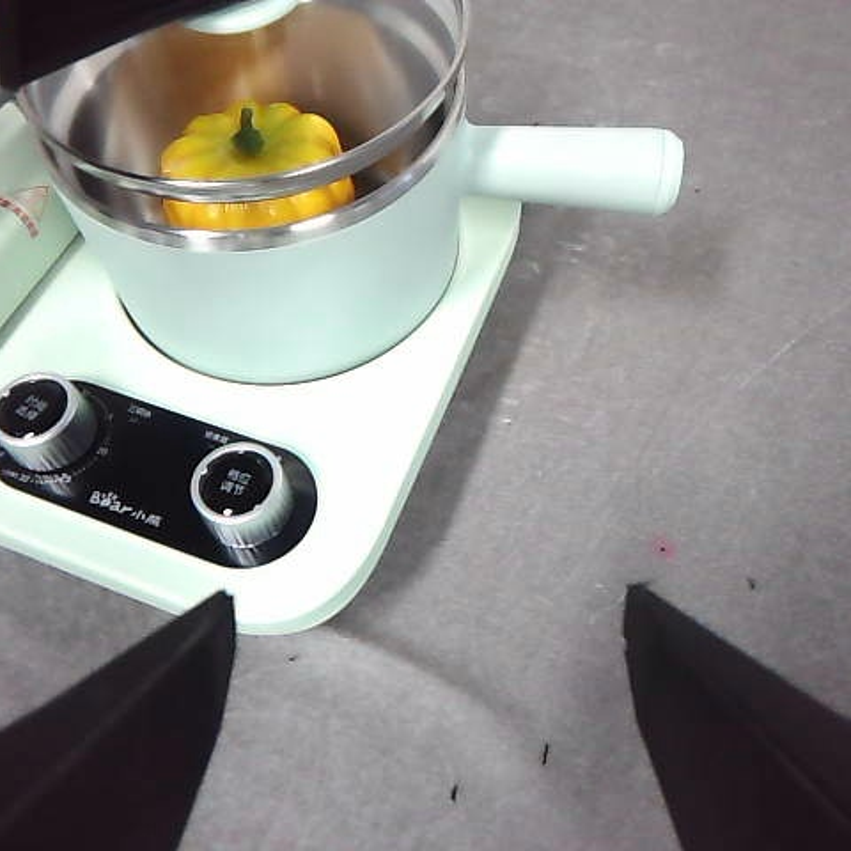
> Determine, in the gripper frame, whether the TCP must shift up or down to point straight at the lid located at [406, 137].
up
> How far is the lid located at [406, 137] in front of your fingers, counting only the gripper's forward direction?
179 millimeters
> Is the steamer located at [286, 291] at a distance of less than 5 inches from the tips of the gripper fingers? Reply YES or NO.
NO
